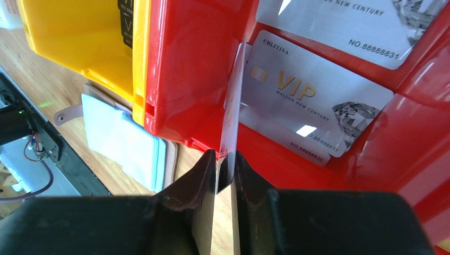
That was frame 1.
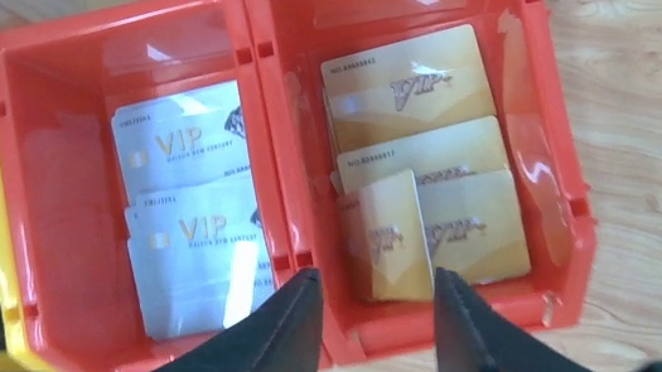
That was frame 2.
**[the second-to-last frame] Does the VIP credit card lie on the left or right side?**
right

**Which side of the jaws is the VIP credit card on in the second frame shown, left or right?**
left

